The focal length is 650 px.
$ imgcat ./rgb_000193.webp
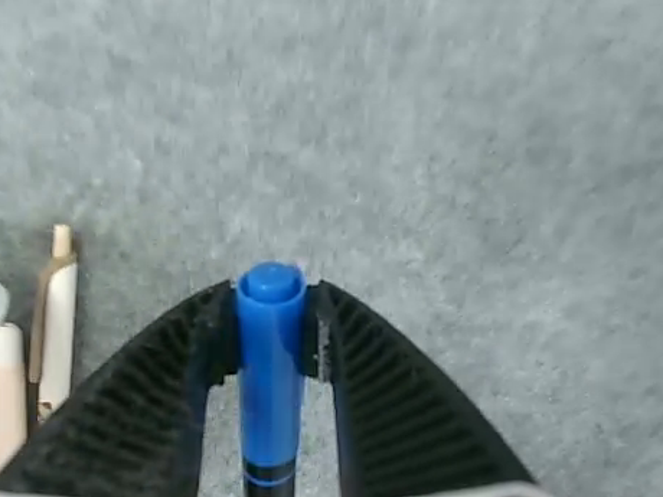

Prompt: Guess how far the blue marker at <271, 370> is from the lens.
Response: 13.3 cm

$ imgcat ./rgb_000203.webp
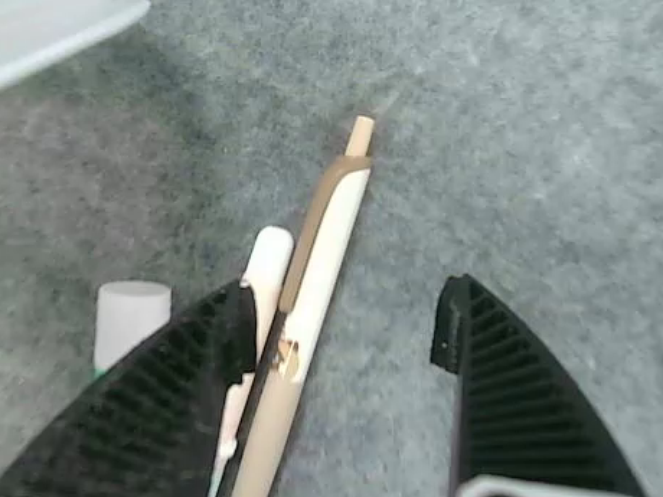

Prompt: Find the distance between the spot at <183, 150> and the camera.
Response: 18.6 cm

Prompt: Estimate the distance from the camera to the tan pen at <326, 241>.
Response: 18.3 cm

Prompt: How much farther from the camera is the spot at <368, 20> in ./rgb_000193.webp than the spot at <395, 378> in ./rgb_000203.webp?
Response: 4.4 cm

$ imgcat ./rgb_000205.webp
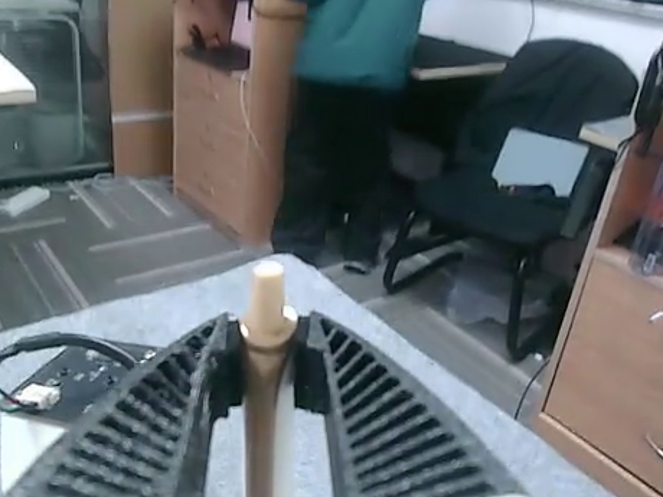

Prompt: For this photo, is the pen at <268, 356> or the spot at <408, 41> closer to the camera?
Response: The pen at <268, 356>

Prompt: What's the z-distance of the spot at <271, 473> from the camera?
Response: 14.8 cm

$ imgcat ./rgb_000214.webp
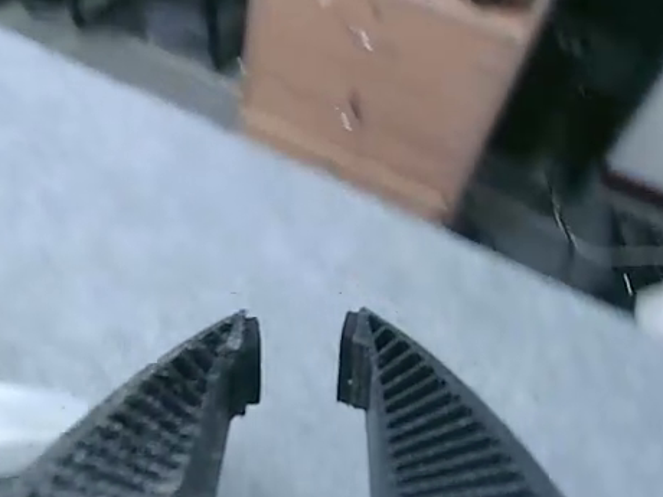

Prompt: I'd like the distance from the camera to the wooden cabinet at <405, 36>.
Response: 121.5 cm

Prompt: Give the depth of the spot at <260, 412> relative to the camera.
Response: 41.0 cm

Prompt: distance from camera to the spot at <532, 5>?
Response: 114.1 cm

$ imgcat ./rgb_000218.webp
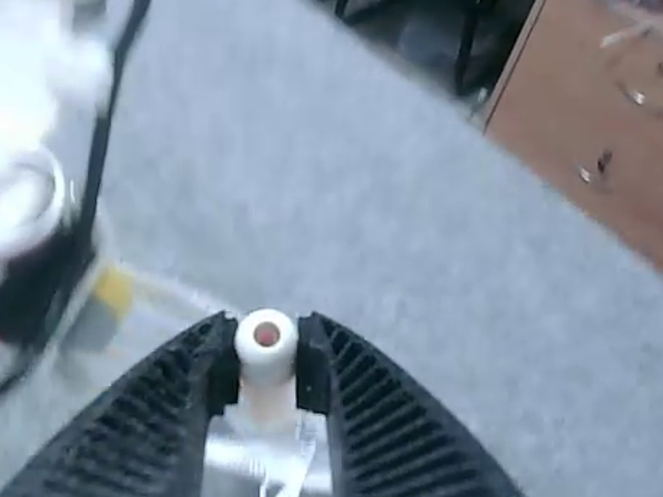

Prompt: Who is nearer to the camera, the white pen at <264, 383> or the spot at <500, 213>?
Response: The white pen at <264, 383>

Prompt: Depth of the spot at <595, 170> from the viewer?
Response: 132.5 cm

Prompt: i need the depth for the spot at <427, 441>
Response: 9.3 cm

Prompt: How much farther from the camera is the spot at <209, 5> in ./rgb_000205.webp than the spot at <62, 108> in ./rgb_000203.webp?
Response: 207.8 cm

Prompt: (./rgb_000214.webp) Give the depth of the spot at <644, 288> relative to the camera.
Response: 141.0 cm

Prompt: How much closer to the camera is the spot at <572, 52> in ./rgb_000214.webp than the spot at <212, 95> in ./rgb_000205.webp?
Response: 77.3 cm

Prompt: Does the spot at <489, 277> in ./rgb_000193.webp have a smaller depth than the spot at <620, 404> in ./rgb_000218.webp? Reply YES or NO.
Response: YES

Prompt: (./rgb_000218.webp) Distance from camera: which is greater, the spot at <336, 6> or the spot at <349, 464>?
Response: The spot at <336, 6>

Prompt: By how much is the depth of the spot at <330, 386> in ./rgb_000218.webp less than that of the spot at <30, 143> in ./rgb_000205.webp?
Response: 237.8 cm

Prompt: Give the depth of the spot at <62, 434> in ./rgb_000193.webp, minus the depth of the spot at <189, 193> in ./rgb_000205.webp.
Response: -245.0 cm

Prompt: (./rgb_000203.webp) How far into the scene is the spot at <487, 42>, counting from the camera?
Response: 18.3 cm

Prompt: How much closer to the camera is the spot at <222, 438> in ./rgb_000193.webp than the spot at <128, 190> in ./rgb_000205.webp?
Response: 233.4 cm

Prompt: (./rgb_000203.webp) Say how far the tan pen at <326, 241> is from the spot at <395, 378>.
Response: 4.7 cm

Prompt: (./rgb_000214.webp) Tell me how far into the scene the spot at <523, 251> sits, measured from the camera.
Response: 159.1 cm

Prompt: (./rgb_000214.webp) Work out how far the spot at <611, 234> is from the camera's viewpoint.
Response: 166.2 cm

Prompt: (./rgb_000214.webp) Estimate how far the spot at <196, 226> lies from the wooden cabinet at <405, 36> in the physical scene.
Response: 85.1 cm

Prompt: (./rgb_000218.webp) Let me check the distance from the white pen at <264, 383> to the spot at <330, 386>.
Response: 2.2 cm

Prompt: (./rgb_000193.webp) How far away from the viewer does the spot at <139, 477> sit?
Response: 8.6 cm

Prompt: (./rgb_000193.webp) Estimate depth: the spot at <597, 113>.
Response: 24.7 cm

